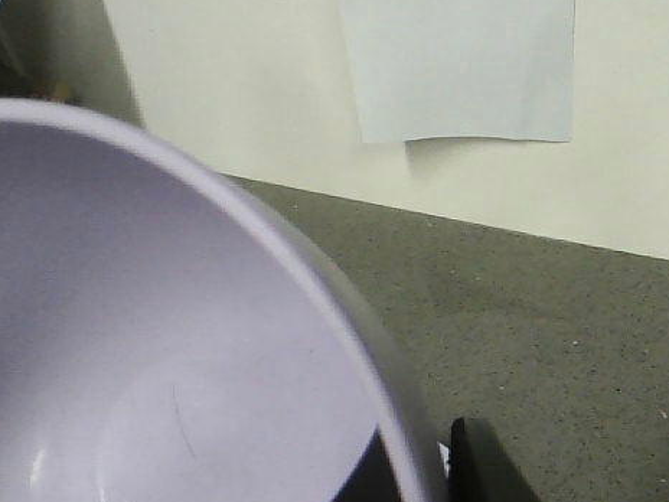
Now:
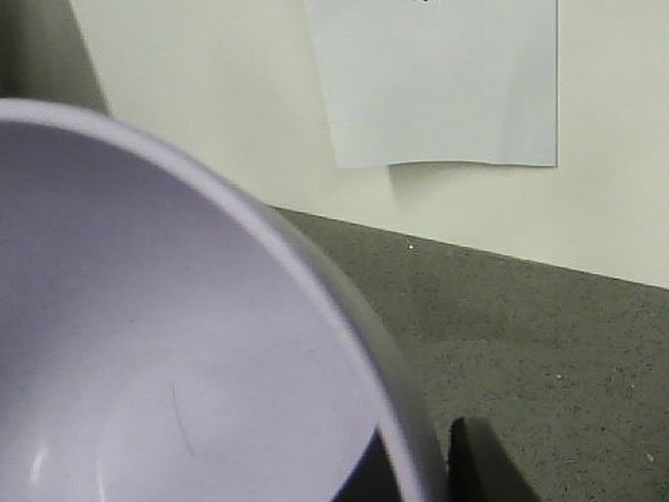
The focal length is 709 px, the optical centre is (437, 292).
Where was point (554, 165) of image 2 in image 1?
[569, 139]
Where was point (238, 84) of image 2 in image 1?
[263, 68]
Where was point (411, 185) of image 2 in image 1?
[430, 161]
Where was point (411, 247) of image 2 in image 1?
[430, 225]
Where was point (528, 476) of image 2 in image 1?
[548, 432]
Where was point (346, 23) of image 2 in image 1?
[373, 5]
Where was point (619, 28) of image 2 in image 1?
[634, 7]
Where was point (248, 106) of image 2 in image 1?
[273, 89]
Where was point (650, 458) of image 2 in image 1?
[664, 415]
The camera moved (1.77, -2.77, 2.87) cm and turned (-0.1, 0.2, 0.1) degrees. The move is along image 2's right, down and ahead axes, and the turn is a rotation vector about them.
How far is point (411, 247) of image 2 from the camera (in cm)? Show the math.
In image 1: (430, 225)
Lens distortion: small
Corrected for the turn = (430, 225) rotated by (0.1, -0.2, -0.1) degrees = (427, 224)
Shift in y = 224 − 247 = -23 px
Pixels from centre = 224 − 292 = -68 px
Depth = (focal length × move down − pixels from centre × move ahead) / shift = (709 × (-2.77) − (-68) × 2.87) / (-23) = (-1963.93 − (-195.16)) / (-23) = -1768.77 / (-23) = 76.9 cm
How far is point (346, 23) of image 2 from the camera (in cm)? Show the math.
In image 1: (373, 5)
Lens distortion: small
Corrected for the turn = (373, 5) rotated by (0.1, -0.2, -0.1) degrees = (370, 4)
Shift in x = 370 − 346 = 24 px
Pixels from centre = 370 − 437 = -67 px
Depth = (focal length × move right − pixels from centre × move ahead) / shift = (709 × 1.77 − (-67) × 2.87) / 24 = (1254.93 − (-192.29)) / 24 = 1447.22 / 24 = 60.3 cm
